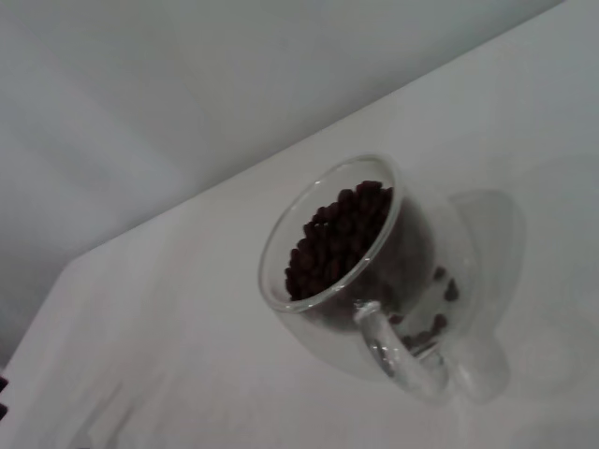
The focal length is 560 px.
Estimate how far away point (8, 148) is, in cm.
68.2
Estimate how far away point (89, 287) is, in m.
0.778
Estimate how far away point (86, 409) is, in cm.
54.6
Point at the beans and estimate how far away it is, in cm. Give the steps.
Pixel: (337, 235)
Opposite edges: (288, 292), (382, 185)
Span in the image = √((382 - 288)² + (292 - 185)²) = 142 px
Real span ≈ 7.1 cm
Depth = focal length × real span / span in the image = 560 × 7.1 / 142 = 28.0 cm
